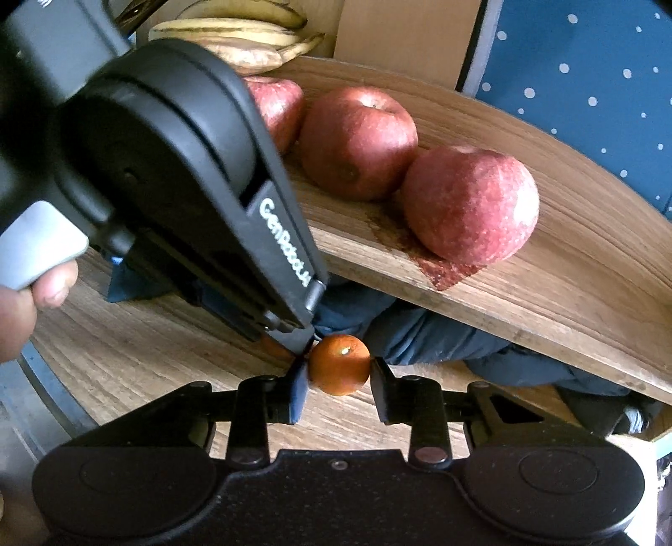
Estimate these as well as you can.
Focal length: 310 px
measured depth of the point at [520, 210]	4.6 inches
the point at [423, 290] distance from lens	5.5 inches
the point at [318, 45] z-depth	6.8 inches
